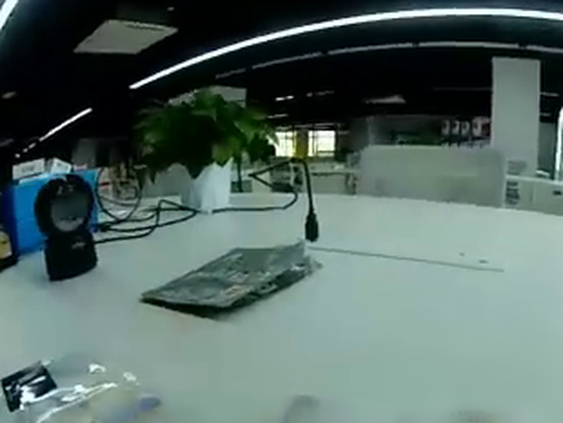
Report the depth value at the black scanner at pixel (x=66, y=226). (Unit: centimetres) 47.1 cm.
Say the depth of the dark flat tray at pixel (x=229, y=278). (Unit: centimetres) 34.8 cm.
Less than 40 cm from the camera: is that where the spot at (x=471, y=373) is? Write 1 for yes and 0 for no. 1
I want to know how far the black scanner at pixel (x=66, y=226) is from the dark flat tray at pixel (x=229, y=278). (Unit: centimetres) 28.5 cm.
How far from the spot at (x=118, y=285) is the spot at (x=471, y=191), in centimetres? 91.2 cm.
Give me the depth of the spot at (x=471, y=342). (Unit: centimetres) 21.2 cm.
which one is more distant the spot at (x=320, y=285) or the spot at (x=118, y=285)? The spot at (x=118, y=285).
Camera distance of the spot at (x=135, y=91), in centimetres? 567.0 cm.
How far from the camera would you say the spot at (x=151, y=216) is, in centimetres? 94.0 cm.
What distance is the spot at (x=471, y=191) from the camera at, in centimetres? 97.3 cm.
